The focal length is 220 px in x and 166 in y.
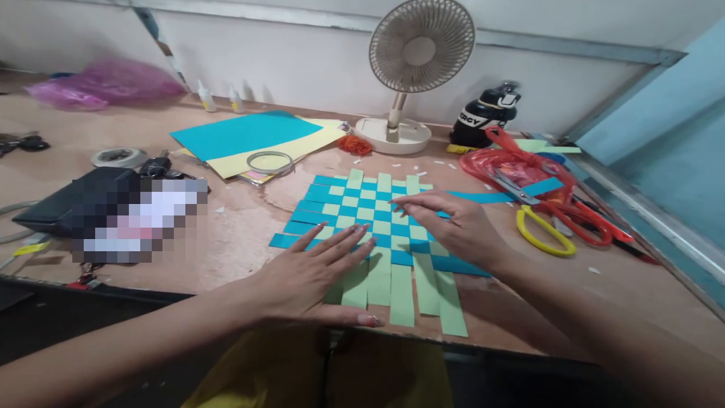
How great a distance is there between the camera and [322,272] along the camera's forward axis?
0.818 feet

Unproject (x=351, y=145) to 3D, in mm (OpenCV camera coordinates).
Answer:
(-25, -173, 483)

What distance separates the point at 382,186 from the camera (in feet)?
1.39

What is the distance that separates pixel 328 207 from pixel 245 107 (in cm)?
53.8

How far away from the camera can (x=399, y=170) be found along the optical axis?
1.528ft

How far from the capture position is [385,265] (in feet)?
1.02

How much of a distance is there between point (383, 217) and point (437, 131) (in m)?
0.42

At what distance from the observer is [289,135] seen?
0.49 metres

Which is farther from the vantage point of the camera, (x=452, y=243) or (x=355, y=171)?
(x=355, y=171)

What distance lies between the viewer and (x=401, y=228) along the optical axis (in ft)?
1.18

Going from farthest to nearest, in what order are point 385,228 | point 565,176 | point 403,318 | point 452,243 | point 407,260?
point 565,176 > point 385,228 > point 407,260 > point 403,318 > point 452,243

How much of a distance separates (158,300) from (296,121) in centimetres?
53.2

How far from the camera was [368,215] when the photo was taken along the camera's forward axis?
37.0 centimetres

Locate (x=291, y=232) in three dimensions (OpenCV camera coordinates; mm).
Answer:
(-104, 52, 328)

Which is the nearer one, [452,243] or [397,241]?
[452,243]

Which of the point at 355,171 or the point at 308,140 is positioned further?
the point at 308,140

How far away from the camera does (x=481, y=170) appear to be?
18.59 inches

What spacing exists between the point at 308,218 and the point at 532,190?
418 millimetres

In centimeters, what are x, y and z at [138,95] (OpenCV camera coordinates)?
(-65.6, -41.7, 56.9)

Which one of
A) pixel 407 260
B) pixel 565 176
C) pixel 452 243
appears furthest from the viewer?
pixel 565 176

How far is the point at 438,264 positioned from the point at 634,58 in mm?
669

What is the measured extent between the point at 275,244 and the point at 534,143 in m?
0.55

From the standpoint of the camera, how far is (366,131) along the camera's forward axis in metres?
0.51
